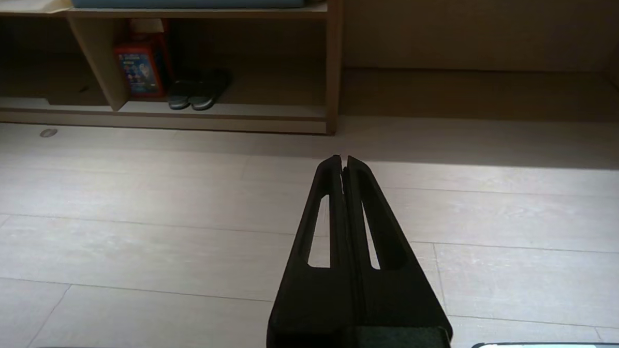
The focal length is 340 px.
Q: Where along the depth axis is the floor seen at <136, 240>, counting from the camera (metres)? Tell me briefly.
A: Maybe 0.911 m.
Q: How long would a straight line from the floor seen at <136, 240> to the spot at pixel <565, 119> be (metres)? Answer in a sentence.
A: It's about 1.516 m.
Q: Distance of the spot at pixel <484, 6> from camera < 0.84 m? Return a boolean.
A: False
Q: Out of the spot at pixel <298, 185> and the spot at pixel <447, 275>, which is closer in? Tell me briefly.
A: Closer: the spot at pixel <447, 275>
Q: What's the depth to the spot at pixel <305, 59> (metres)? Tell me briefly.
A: About 1.506 m from the camera.
